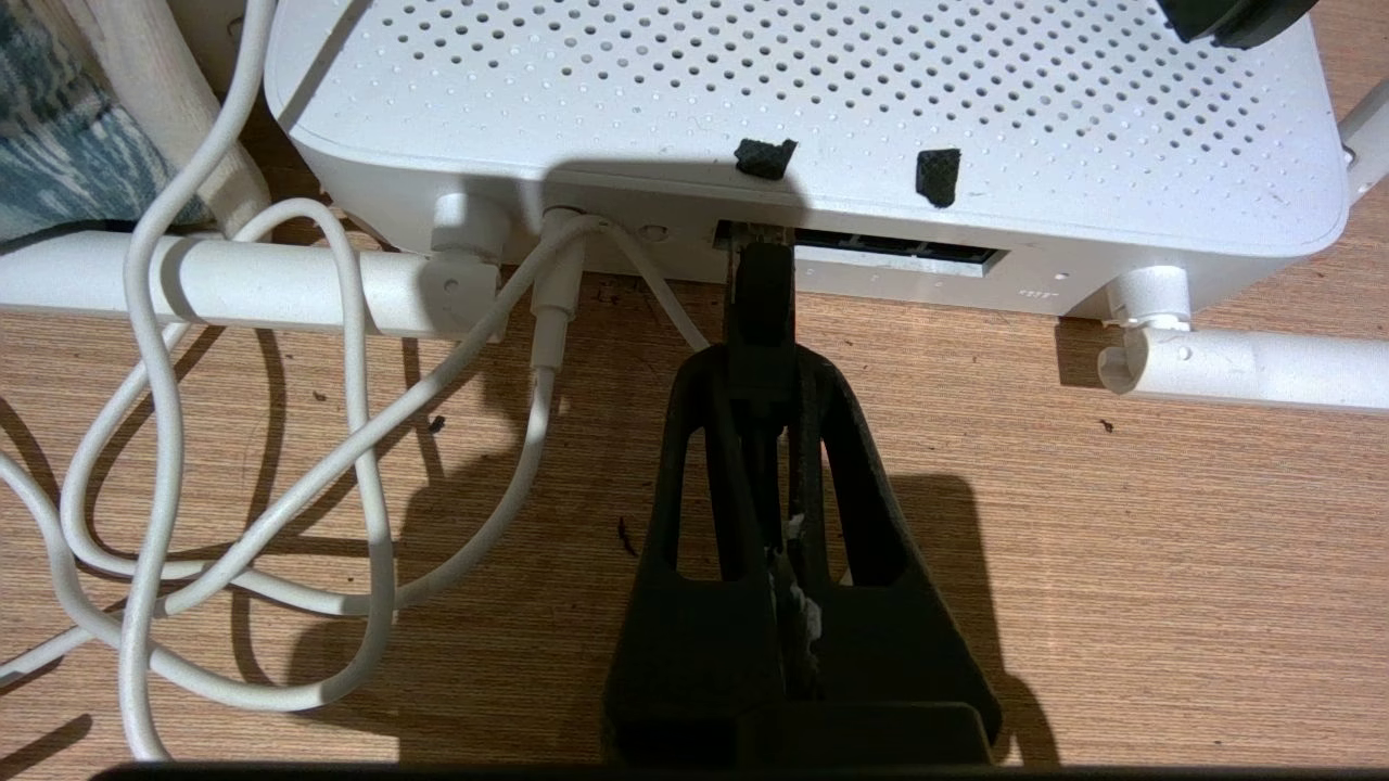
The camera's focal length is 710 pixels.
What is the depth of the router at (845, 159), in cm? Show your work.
Physical span ≈ 18.5 cm
Endpoints: (305, 159), (1345, 159)
Span in the image = 1345 - 305 = 1040 px
Depth = focal length · physical span / span in the image = 710 · 18.5 / 1040 = 12.6 cm
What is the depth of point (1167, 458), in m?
0.147
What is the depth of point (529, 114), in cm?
11.6
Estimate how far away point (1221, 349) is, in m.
0.123
